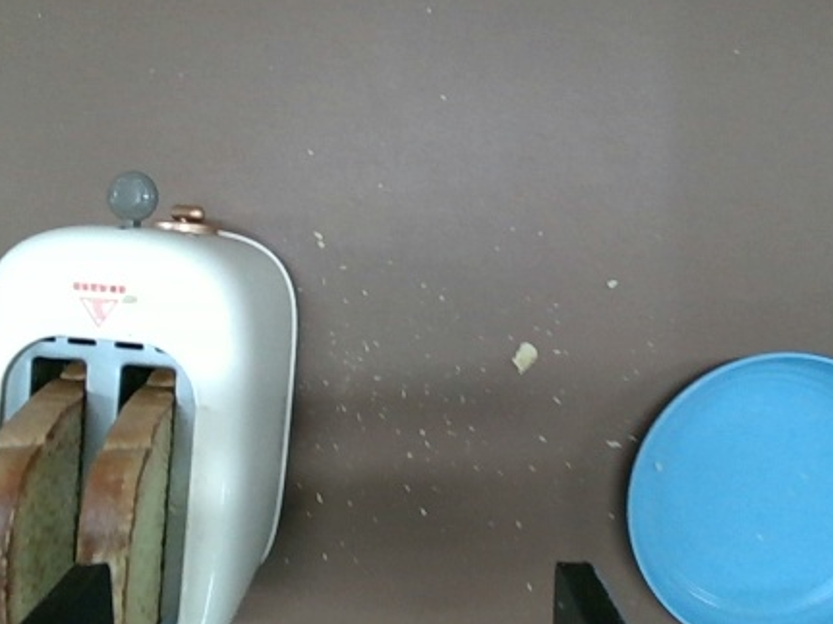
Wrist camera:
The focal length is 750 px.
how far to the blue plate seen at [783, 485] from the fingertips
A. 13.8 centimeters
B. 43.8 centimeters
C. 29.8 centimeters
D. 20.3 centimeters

B

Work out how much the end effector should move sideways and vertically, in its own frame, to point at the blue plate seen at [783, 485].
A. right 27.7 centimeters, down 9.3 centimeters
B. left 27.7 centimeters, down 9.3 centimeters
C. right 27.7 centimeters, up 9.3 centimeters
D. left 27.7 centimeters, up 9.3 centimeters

A

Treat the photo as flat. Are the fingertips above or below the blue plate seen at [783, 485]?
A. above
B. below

B

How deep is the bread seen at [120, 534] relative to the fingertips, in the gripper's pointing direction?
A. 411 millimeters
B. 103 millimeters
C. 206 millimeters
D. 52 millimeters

B

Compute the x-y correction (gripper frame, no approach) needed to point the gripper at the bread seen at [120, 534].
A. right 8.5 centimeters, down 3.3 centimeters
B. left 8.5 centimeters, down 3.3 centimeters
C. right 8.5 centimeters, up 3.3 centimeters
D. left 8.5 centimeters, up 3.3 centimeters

B

